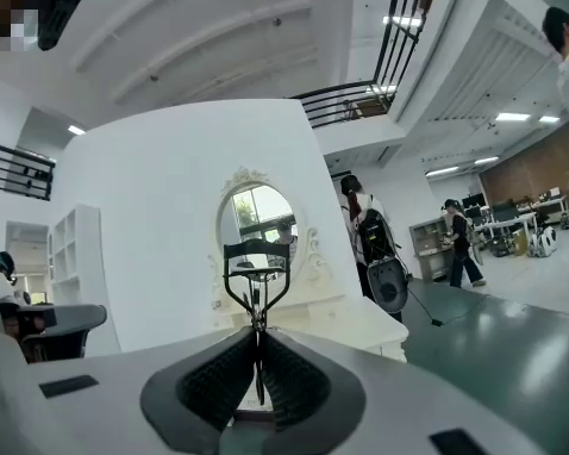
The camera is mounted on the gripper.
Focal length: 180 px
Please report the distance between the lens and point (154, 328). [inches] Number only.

37.7

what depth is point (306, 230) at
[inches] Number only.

36.5

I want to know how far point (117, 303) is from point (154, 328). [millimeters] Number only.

490

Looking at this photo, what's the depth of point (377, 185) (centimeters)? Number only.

397.7

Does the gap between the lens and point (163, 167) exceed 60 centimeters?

yes

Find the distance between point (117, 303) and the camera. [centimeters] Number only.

104.4

